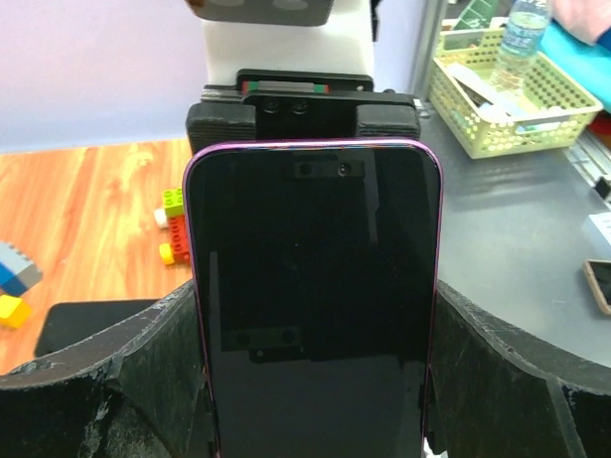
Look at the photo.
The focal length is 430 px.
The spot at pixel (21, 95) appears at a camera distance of 70.7 cm.
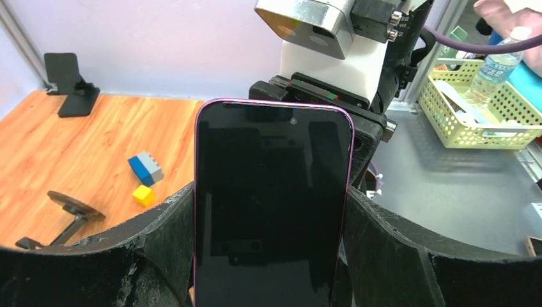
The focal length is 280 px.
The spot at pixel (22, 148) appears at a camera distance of 59.7 cm.
